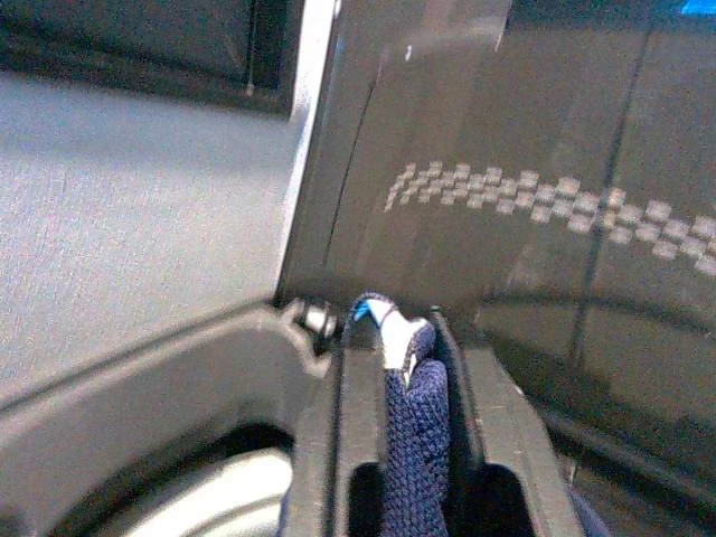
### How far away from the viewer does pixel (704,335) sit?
It's about 0.233 m away.

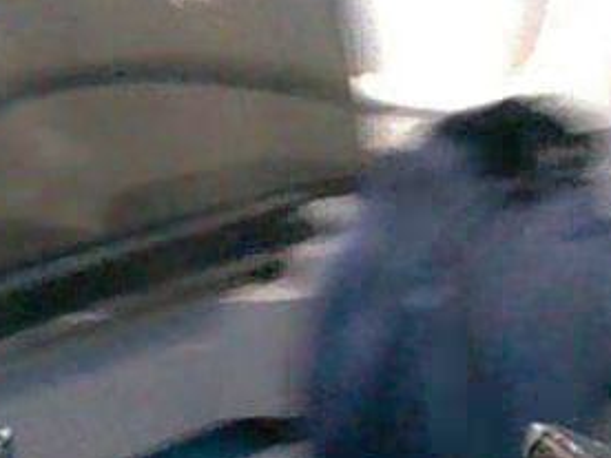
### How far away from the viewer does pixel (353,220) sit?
It's about 0.433 m away.

